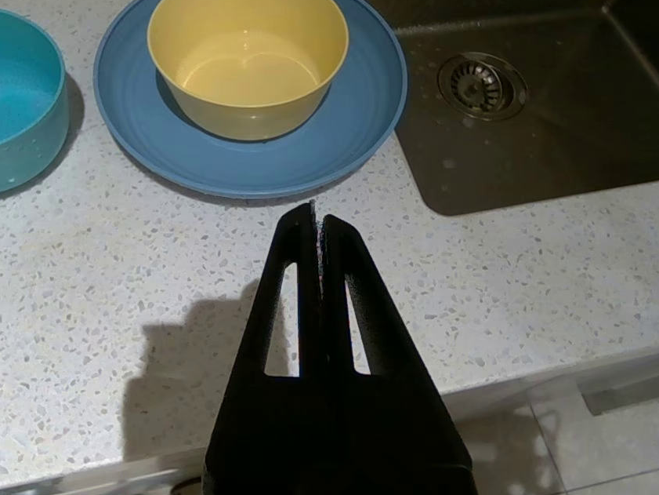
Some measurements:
Prompt: Quick one: depth of point (153, 254) (millimetres)? Roughly is fine.
Response: about 258 mm

Prompt: How much larger is the depth of point (89, 235) than that of point (16, 453) (millimetres)? Roughly is fine.
Response: about 51 mm

Prompt: Looking at this photo, what's the depth of point (105, 156) (millimetres)? Roughly is fine.
Response: about 277 mm

